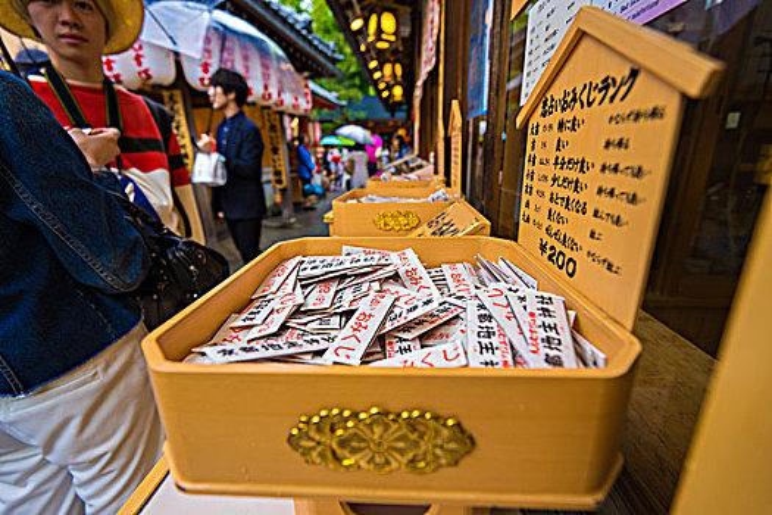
### Estimate the distance that separates the black shoulder bag at [171, 267] and the gold metal ornament at [380, 440]. Round it.
It's about 60 centimetres.

### Does the surface at [738, 140] or the black shoulder bag sit farther from the camera?
The more distant is the black shoulder bag.

### From the camera, how far is the wooden fortune box at [383, 214]? Round it.
I'd estimate 78 centimetres.

### Say whether the gold metal ornament at [380, 440] is located less than 20 centimetres from the camera that shot this. Return a boolean.
false

### The surface at [105, 336]: how much farther than the surface at [222, 415]? Round it.
The gap is 32 centimetres.

### How far away does the surface at [584, 425] sit from the point where this was shot? Round it.
Its depth is about 30 centimetres.

### What's the straight distance from the surface at [222, 415] over to the wooden fortune box at [383, 214]? Round it.
That's roughly 53 centimetres.

### Please estimate how far the surface at [105, 336] lies from the surface at [738, 140]. Round it.
87 centimetres

